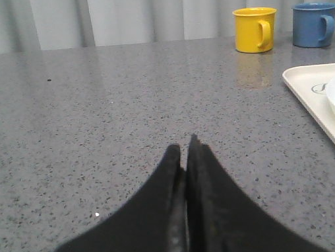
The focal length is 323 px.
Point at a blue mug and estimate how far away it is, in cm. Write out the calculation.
Pixel: (314, 24)
Edges: (293, 25), (334, 25)
Size in the image = 334 - 293 = 41 px
True size ≈ 7.1 cm
Distance from the camera = focal length · true size / size in the image = 323 · 7.1 / 41 = 55.9 cm
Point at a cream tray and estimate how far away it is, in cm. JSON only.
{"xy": [308, 85], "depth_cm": 40.6}
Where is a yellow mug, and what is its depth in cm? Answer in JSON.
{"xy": [255, 29], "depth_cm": 54.4}
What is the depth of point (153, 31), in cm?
71.0
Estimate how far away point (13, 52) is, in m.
0.725
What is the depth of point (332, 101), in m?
0.311
